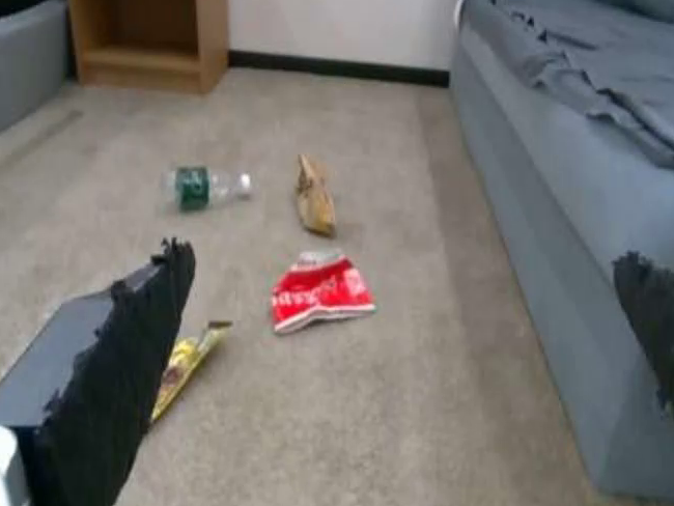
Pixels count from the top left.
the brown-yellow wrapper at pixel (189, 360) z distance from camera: 69.8 cm
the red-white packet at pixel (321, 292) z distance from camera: 82.0 cm
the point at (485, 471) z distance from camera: 60.9 cm
